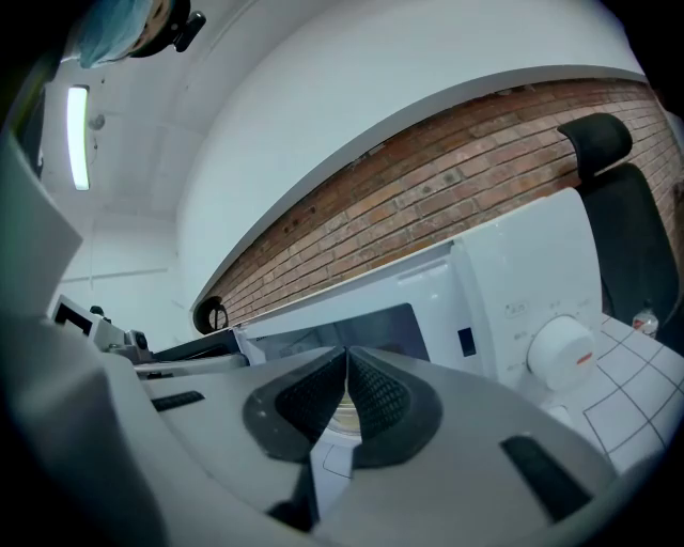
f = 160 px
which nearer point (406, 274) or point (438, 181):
point (406, 274)
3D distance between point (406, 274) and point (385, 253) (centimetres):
47
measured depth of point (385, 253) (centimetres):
57
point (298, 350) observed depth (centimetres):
36
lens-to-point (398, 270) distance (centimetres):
12
